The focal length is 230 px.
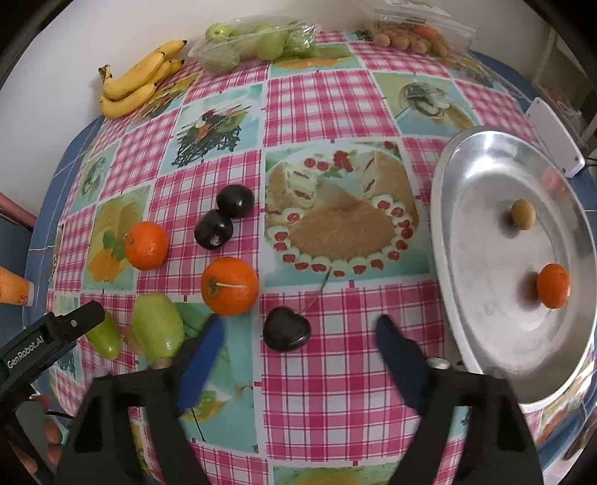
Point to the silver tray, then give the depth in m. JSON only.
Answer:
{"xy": [481, 179], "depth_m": 0.140}

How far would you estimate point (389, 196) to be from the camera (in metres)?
0.153

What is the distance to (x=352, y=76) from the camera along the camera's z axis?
0.642 feet

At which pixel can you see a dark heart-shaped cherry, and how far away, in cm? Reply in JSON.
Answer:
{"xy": [286, 328], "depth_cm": 12.2}

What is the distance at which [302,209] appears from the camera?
0.528ft

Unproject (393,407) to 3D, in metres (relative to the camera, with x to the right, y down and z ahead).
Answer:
(0.061, 0.096, 0.113)

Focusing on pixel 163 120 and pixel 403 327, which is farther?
pixel 163 120

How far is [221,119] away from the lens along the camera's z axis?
8.15 inches

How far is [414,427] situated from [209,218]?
200 mm

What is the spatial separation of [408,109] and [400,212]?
123 millimetres

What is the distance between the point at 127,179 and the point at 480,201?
14.46 inches

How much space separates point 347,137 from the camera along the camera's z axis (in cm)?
17.2

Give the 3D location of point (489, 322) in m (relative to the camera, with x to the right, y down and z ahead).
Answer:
(0.136, 0.046, 0.114)

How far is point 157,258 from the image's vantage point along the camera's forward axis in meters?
0.152

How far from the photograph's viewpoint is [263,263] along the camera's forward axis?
0.155 metres

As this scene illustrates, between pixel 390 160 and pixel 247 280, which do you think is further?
pixel 390 160

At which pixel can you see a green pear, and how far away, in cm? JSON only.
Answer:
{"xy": [159, 329], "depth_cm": 12.1}

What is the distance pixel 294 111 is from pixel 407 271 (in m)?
0.177

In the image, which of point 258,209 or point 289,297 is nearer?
point 289,297

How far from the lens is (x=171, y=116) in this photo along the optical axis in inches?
9.08

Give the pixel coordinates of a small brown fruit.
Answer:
(523, 213)
